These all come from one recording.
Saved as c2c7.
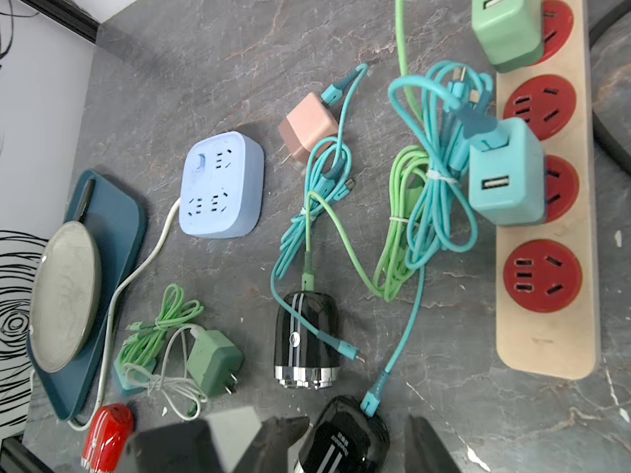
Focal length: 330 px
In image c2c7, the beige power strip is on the right.
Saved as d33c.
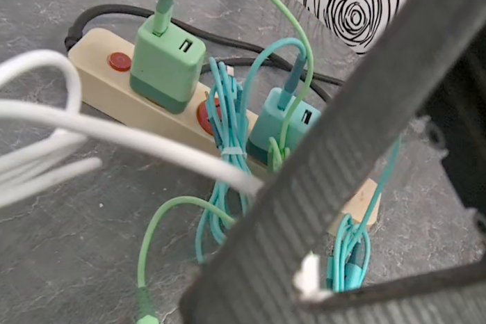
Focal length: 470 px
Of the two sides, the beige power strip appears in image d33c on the left.
